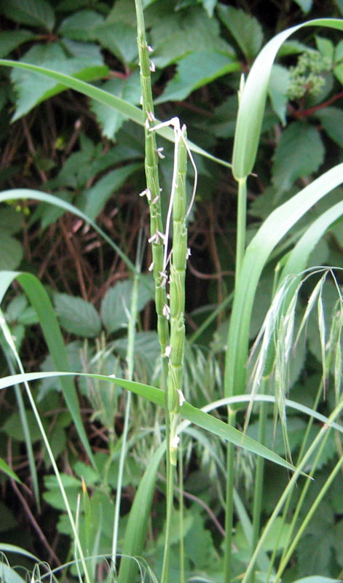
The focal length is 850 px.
### Tell me the width of the serrated green leaf located at (44, 84) in the real world.
35mm

### For this image, determine the depth of the serrated green leaf located at (44, 84).
551mm

